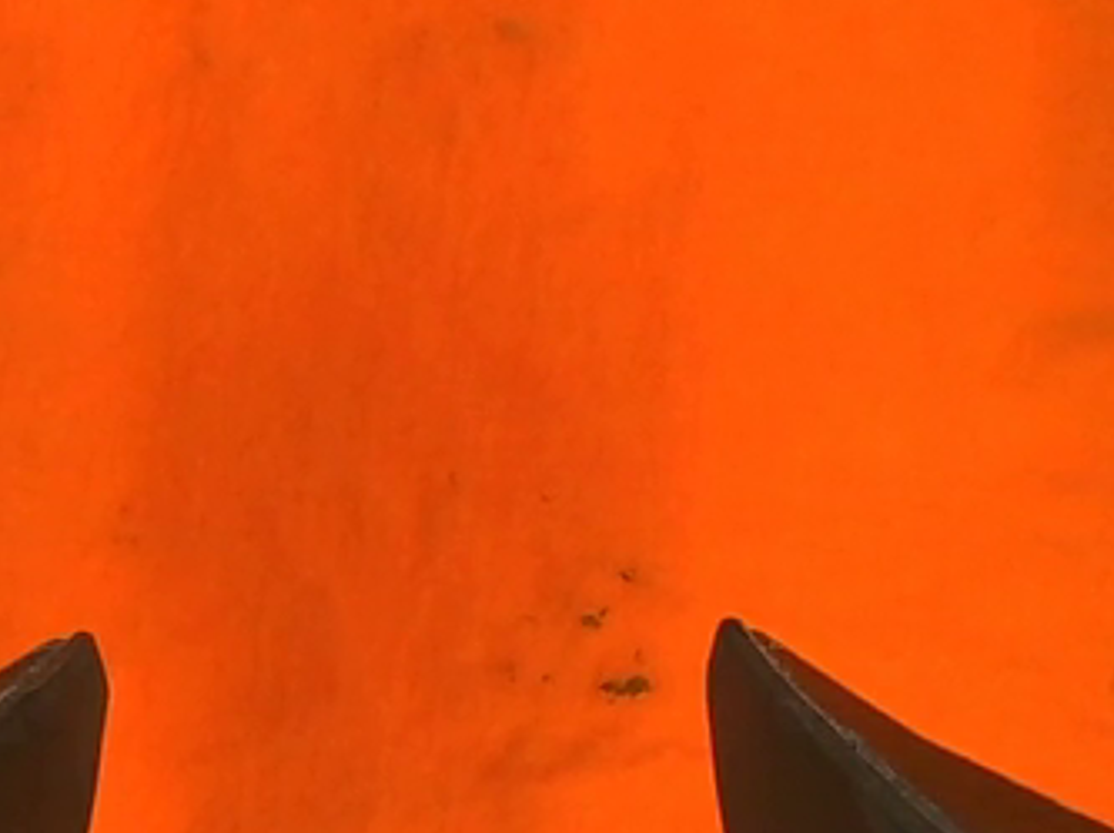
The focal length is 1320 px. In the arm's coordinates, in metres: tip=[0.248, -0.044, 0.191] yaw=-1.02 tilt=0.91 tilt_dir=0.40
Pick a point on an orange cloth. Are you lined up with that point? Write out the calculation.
Orange cloth: at (456, 199)
Going straight down, the gripper lands at: (270, 592)
Offset right in the picture ≈ 0.046 m
Offset up in the picture ≈ 0.098 m
Picture right, in the arm's axes = (cos(yaw), sin(yaw)) = (cos(-1.02), sin(-1.02)) = (0.523, -0.852)
Picture up, in the arm's axes = (-sin(yaw), cos(yaw)) = (0.852, 0.523)
Move = offset right × picture right + offset up × picture up = 0.046 × (0.523, -0.852) + 0.098 × (0.852, 0.523) = (0.108, 0.012) m
Target = tip + move = (0.248, -0.044) + (0.108, 0.012) = (0.356, -0.032) m
Distance to move = √(0.108² + 0.012²) = 0.109 m
Lined up (within 0.02 m)? 0.109 ≥ 0.02, so no
